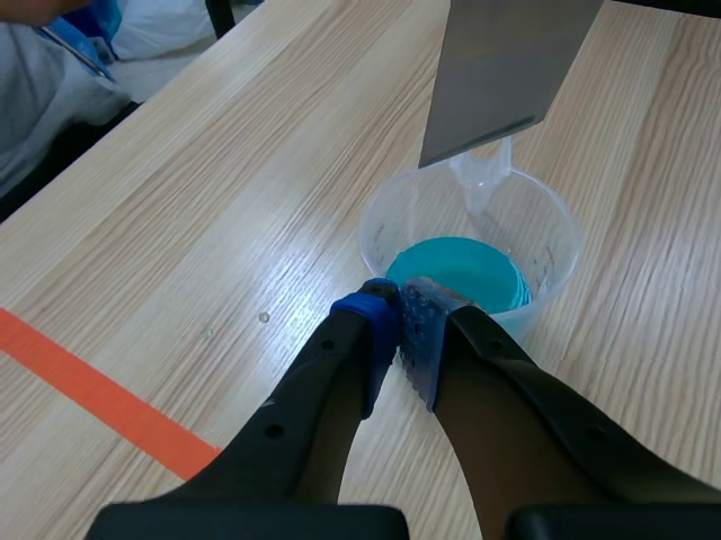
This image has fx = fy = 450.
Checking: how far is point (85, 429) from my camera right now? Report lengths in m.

0.245 metres

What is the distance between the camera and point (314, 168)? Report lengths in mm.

342 millimetres

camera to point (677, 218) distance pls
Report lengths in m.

0.295 metres

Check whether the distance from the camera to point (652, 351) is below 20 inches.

Yes

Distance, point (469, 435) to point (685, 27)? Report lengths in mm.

502 millimetres

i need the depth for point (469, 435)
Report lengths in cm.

8.8 centimetres

